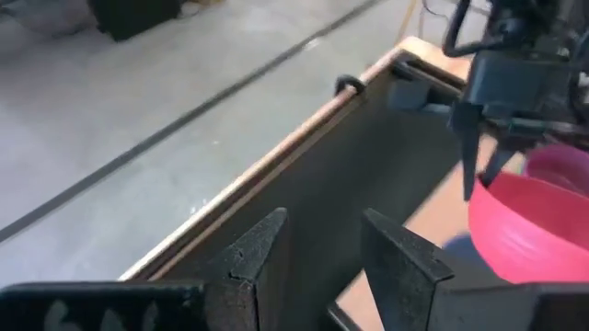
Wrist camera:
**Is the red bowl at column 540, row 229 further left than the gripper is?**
no

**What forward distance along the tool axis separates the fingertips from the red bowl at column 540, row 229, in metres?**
0.098

